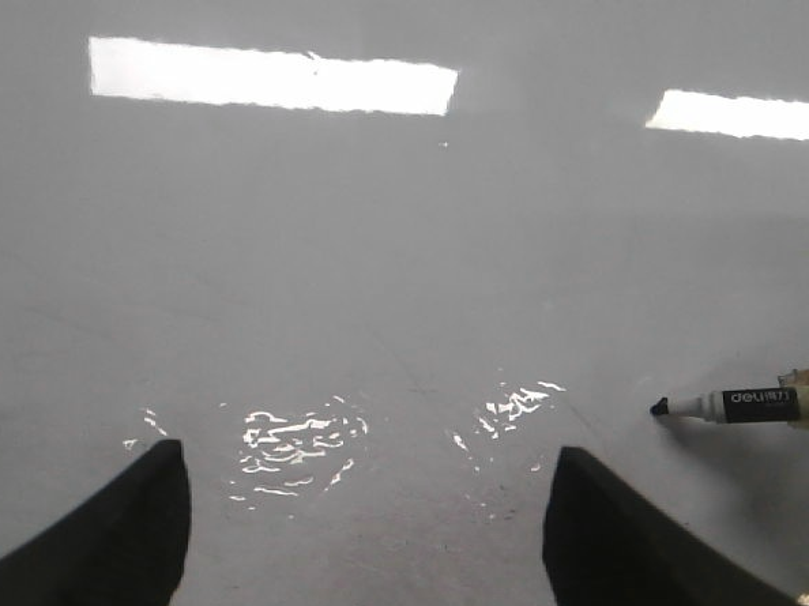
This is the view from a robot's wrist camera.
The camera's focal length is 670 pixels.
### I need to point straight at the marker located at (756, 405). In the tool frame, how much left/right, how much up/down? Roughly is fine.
Right 15cm, then down 6cm.

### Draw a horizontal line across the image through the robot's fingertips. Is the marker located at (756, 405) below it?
No.

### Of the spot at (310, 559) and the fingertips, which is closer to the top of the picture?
The fingertips.

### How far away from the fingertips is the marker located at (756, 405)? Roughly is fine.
21cm.

